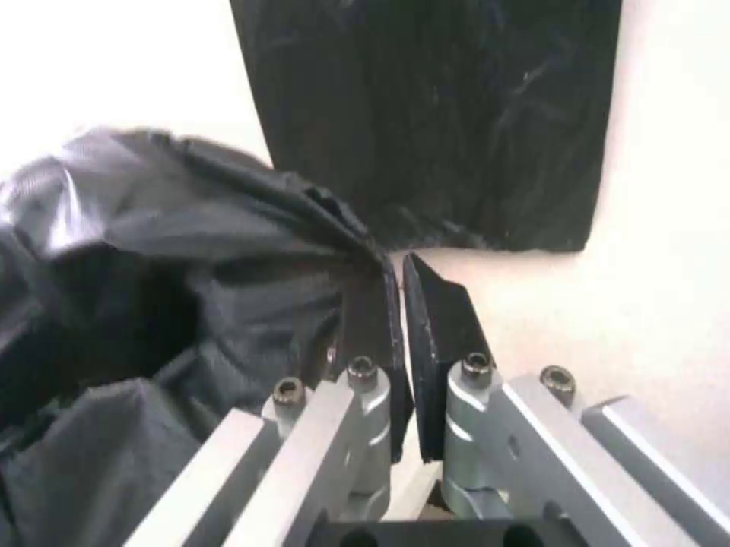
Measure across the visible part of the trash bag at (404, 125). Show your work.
Actual span ≈ 30.2 cm
Edge pixels: (262, 125), (606, 125)
Apparent span = 606 − 262 = 344 px
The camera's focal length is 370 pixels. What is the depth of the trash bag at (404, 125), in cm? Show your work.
Distance = focal length × actual span / apparent span = 370 × 30.2 / 344 = 32.5 cm
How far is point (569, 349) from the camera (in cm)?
39.9
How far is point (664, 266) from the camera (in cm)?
32.1
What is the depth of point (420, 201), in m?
0.374
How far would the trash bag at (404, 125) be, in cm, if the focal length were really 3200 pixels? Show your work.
Distance = focal length × actual span / apparent span = 3200 × 30.2 / 344 = 280.9 cm
